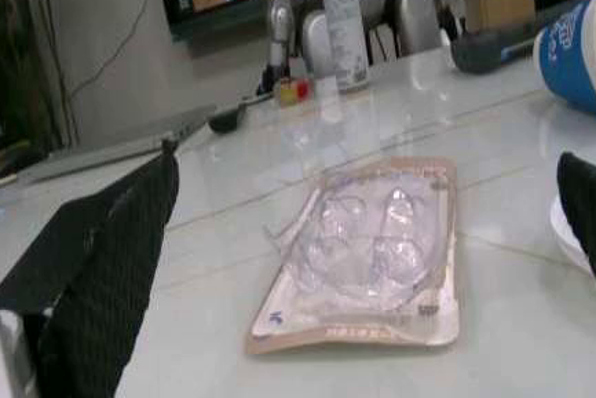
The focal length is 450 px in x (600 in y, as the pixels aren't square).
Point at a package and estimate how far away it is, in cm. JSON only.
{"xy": [366, 273], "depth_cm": 24.2}
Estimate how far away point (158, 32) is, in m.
2.604
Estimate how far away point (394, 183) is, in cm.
34.0
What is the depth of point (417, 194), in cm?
31.9
